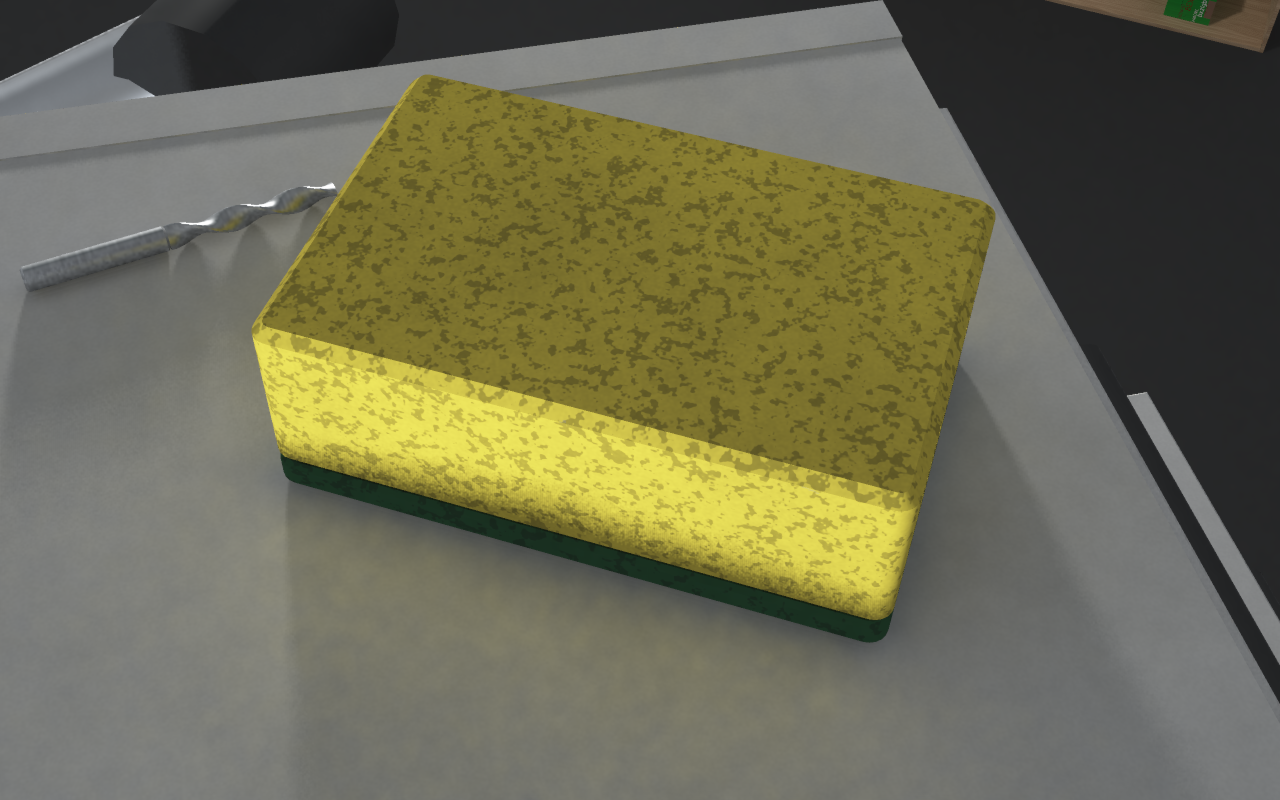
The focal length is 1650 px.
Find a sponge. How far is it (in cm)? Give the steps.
Position in the image: (629, 349)
Opposite edges: (297, 256), (941, 426)
Size in pixels = √((941 - 297)² + (426 - 256)²) = 666 px
Actual size ≈ 11.1 cm
Depth = focal length · actual size / size in pixels = 1650 · 11.1 / 666 = 27.5 cm
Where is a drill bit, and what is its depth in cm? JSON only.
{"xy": [164, 238], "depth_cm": 33.1}
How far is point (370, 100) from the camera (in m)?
0.37
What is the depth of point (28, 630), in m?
0.28
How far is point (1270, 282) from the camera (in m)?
2.07
